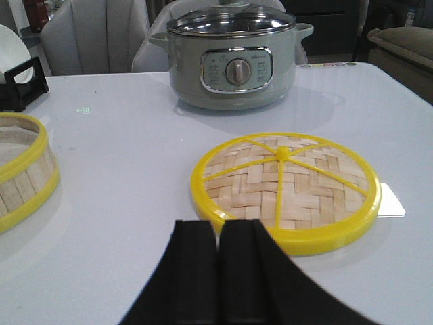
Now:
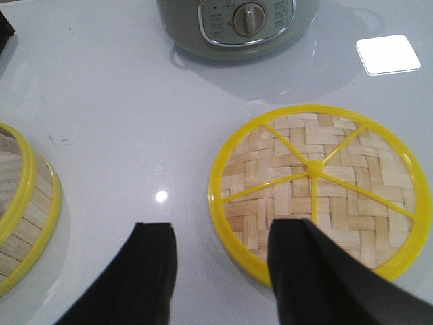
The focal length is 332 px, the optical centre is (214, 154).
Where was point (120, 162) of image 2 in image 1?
[117, 164]
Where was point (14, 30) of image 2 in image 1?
[49, 90]
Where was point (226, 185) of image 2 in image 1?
[208, 171]
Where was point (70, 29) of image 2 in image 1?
[95, 92]
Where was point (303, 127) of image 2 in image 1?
[276, 140]
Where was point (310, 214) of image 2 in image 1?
[277, 182]
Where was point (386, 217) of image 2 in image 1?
[342, 190]
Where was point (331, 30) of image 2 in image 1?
[304, 101]
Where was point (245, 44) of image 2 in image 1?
[234, 92]
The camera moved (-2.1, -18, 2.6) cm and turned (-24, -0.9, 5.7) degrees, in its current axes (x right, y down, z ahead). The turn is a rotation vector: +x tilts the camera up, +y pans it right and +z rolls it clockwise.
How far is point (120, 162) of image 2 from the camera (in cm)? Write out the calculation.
Match in image 1: (117, 164)
Lens distortion: small
Without the rotation = (117, 164) rotated by (24, 0.9, -5.7) degrees = (110, 29)
Shift in y = 29 - 162 = -133 px
Pixels from centre = 29 - 154 = -125 px
Depth = (focal length * move down - pixels from centre * move ahead) / shift = (332 * (-18) - (-125) * 2.6) / (-133) = (-5976 - (-325)) / (-133) = -5651 / (-133) = 42.5 cm
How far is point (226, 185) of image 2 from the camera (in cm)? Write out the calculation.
Match in image 1: (208, 171)
Lens distortion: small
Without the rotation = (208, 171) rotated by (24, 0.9, -5.7) degrees = (208, 27)
Shift in y = 27 - 185 = -158 px
Pixels from centre = 27 - 154 = -127 px
Depth = (focal length * move down - pixels from centre * move ahead) / shift = (332 * (-18) - (-127) * 2.6) / (-158) = (-5976 - (-330.2)) / (-158) = -5645.8 / (-158) = 35.7 cm
